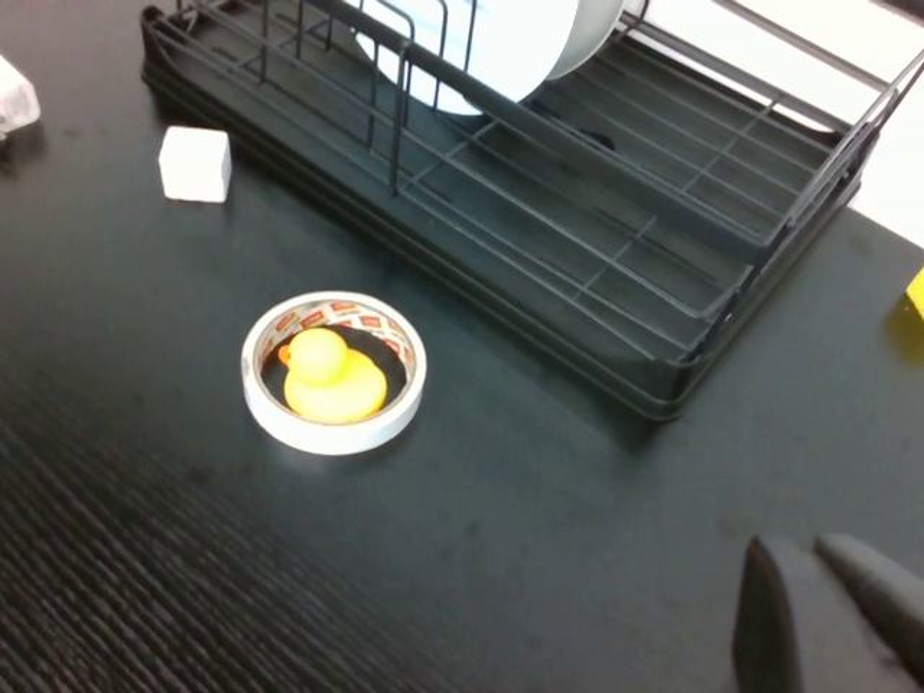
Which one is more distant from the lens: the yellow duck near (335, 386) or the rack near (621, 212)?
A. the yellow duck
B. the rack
B. the rack
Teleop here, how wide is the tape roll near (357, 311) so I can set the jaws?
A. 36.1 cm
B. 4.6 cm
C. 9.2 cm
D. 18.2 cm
C. 9.2 cm
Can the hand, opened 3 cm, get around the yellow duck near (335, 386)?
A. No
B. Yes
A. No
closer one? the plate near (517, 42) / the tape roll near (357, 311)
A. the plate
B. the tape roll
B. the tape roll
